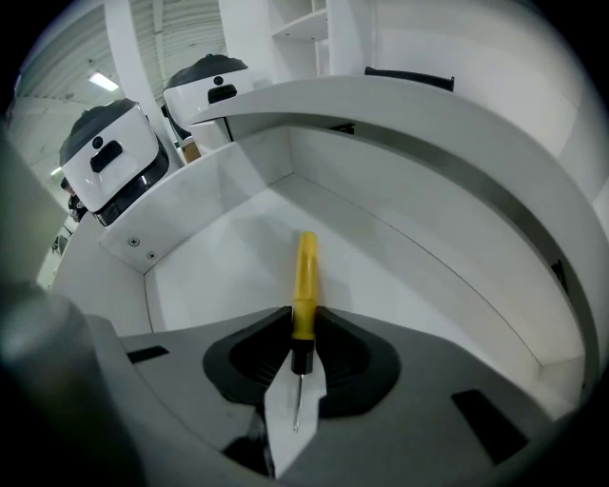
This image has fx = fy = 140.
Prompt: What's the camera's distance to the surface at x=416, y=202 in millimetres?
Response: 110

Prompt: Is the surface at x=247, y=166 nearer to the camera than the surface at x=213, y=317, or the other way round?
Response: surface at x=213, y=317

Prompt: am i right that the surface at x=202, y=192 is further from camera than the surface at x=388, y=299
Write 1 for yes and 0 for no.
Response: 1

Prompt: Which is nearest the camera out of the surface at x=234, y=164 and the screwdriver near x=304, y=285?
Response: screwdriver near x=304, y=285

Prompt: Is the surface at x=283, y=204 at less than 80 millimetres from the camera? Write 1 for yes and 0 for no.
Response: 0

